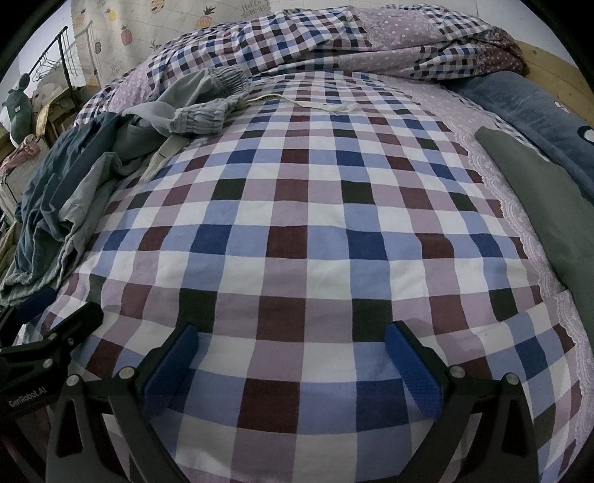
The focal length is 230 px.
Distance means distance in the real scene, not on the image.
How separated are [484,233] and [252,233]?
0.586ft

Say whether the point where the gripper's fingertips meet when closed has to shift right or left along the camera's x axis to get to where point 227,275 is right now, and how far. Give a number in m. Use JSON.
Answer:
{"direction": "left", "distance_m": 0.039}

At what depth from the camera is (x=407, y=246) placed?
13.5 centimetres

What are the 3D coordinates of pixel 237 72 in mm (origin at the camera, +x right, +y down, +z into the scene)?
(-97, -322, 292)

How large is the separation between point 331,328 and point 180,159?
23.6cm

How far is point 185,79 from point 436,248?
471 millimetres

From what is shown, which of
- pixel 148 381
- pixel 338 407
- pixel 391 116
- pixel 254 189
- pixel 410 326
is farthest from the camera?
pixel 391 116

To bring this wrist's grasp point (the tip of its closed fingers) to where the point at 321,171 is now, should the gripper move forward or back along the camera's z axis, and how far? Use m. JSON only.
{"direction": "forward", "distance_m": 0.051}

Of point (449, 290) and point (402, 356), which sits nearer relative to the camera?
point (402, 356)

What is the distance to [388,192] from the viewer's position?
16.4cm

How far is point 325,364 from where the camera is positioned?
0.098 meters

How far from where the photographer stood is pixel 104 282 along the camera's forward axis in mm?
129

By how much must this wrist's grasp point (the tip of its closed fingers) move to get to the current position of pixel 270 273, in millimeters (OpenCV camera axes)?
(-14, -28, 1)

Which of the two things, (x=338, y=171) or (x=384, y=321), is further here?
(x=338, y=171)

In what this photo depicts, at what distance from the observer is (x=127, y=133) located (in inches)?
8.70

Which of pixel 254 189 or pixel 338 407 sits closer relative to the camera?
pixel 338 407

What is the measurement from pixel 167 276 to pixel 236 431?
3.92 inches

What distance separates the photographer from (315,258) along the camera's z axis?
0.440 ft

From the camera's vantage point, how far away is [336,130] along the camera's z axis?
223mm

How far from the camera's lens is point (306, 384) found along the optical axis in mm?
93

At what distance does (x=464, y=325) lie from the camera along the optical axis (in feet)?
0.325

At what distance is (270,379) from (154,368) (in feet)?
0.170

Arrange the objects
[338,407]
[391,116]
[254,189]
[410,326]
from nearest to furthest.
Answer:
[338,407] < [410,326] < [254,189] < [391,116]

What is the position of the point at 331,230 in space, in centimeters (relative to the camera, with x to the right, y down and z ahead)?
(2.5, -1.8, 14.5)

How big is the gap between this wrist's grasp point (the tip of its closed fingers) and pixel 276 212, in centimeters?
7.4

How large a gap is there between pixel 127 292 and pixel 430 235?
0.211 meters

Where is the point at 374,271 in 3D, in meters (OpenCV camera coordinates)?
(0.047, 0.008, 0.127)
